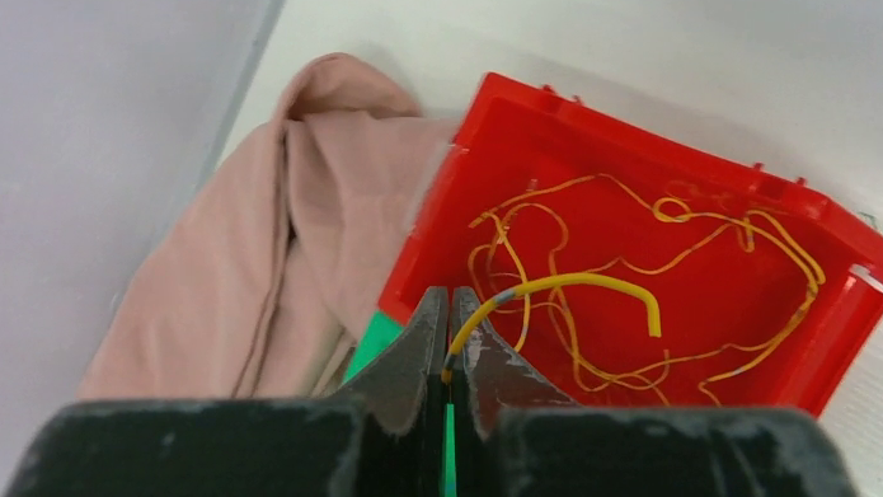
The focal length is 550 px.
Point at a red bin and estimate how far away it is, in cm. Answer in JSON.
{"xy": [845, 253], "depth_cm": 19.6}
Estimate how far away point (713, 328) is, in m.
0.26
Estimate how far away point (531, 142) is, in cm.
27.7
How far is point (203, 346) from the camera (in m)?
0.34
